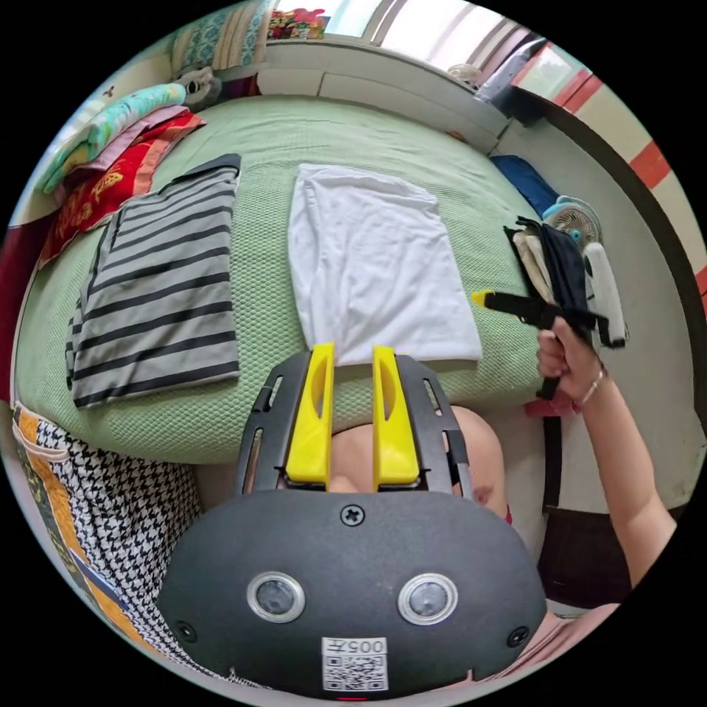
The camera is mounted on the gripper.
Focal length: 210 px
Taking depth into account, what's the distance between the spot at pixel (474, 267) and the spot at pixel (431, 472)? (Unit: mm) Spell it out. four hundred thirty millimetres
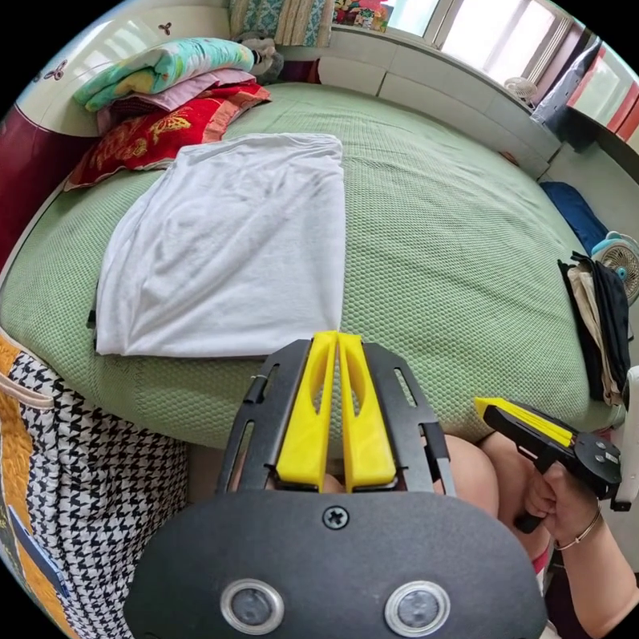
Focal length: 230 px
Taking depth into account, what's the distance between the spot at pixel (266, 451) and the bed located at (465, 277)? (Unit: mm) Spell it out. three hundred seventy-three millimetres
